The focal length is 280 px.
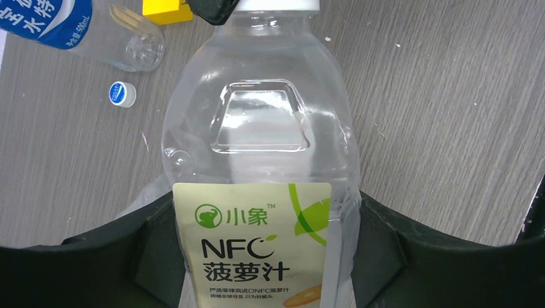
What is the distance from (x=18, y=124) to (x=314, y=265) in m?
0.53

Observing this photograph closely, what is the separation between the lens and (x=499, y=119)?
213mm

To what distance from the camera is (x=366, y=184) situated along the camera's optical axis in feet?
0.81

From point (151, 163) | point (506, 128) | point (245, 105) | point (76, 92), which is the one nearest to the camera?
point (245, 105)

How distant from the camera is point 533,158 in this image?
20.6cm

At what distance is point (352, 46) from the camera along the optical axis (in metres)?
0.25

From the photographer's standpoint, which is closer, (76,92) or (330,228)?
(330,228)

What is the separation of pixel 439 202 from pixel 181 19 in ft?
1.05

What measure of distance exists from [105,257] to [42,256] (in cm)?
1.9

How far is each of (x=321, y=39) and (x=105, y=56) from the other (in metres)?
0.21

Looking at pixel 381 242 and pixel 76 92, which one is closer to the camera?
pixel 381 242

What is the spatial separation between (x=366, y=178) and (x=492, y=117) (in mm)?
107

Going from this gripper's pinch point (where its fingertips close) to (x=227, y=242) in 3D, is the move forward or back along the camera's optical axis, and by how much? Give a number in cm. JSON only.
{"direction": "back", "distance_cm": 5.5}

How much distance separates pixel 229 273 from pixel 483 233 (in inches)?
8.57

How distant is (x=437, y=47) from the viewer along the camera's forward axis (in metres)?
0.23

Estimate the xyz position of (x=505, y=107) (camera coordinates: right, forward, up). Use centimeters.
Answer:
(17.9, 21.2, 3.6)

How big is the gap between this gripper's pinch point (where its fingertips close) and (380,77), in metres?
0.16

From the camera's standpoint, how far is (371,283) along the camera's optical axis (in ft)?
0.32

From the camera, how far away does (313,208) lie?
9.0 cm

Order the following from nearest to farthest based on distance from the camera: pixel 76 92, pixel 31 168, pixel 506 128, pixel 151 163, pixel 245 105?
pixel 245 105 → pixel 506 128 → pixel 151 163 → pixel 76 92 → pixel 31 168

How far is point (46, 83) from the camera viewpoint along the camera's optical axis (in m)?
0.41

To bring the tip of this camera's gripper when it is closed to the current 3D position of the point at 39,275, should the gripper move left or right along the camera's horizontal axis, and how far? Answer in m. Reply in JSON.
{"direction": "left", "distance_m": 0.038}

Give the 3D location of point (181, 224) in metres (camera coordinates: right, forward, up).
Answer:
(-0.031, 0.093, -0.023)

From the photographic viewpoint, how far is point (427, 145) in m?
0.23

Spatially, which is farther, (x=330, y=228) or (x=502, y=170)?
(x=502, y=170)

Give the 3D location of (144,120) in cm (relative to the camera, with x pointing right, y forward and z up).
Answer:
(-15.6, 33.8, 4.2)

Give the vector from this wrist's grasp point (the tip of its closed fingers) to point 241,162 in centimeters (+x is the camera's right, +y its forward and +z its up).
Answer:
(-0.6, -6.3, 1.6)
